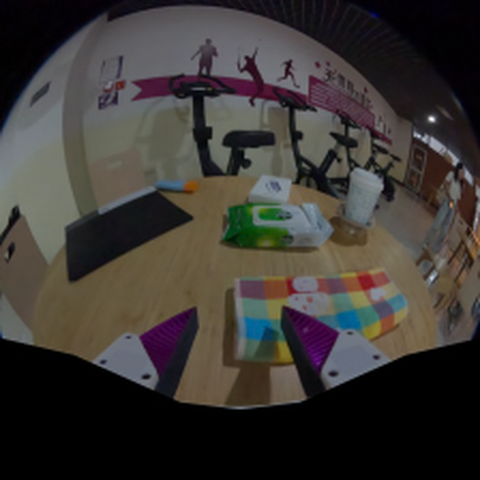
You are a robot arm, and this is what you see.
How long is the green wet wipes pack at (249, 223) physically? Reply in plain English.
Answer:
It measures roughly 20.7 centimetres.
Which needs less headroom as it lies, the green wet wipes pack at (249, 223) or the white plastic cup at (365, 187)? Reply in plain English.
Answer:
The green wet wipes pack is less tall.
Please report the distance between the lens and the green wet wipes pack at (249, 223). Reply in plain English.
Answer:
It's 35.7 centimetres away.
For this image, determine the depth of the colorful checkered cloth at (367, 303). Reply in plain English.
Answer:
Roughly 22.8 centimetres from the viewpoint.
